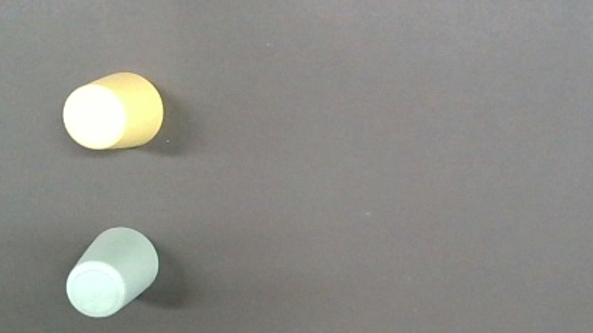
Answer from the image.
### Estimate the yellow cup's real width, not how big it looks in the image. Answer in a sentence.
I'd put it at 2.5 inches.

### I'd like the distance from the camera to the yellow cup. Tell me briefly.
Depth: 19.7 inches.

